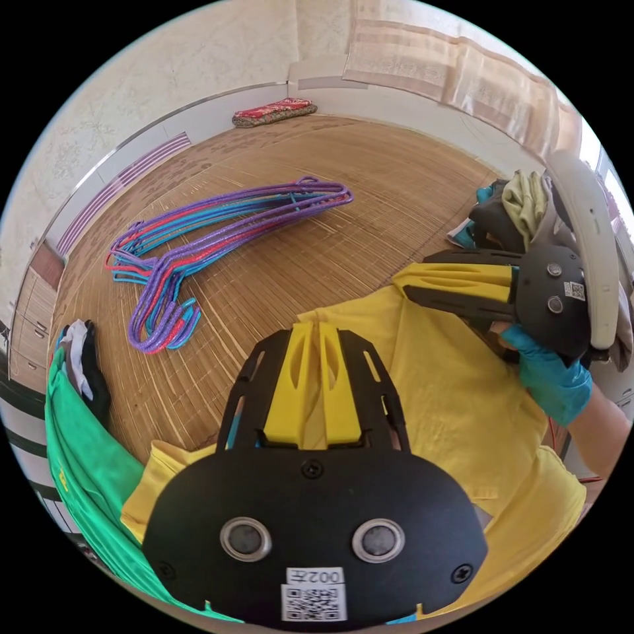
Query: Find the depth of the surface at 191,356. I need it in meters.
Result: 0.22 meters
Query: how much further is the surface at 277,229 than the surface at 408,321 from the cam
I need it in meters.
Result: 0.11 meters
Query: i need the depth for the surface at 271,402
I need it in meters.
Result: 0.07 meters
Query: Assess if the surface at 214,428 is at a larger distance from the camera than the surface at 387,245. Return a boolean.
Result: false
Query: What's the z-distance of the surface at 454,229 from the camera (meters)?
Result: 0.32 meters
